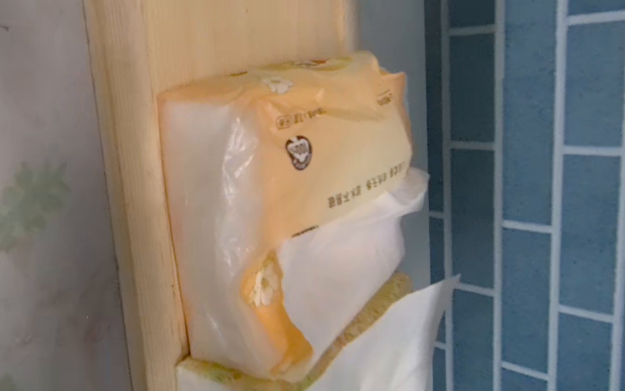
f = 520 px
Depth estimate for point column 366, row 92, please.
A. 10.8 cm
B. 22.0 cm
B

What's the 3D distance point column 439, row 119 to point column 60, row 35?
A. 20.8 cm
B. 39.8 cm
B

So how far away from us is point column 613, row 307 in this picture?
A. 48.8 cm
B. 10.9 cm
C. 5.1 cm
D. 23.0 cm
A

Need depth of point column 582, row 33 from the camera.
A. 25.5 cm
B. 44.3 cm
B

Tell me how far into the scene point column 60, row 35 sits, measured from the camera.
A. 10.6 cm
B. 40.1 cm
C. 25.7 cm
D. 16.5 cm
D

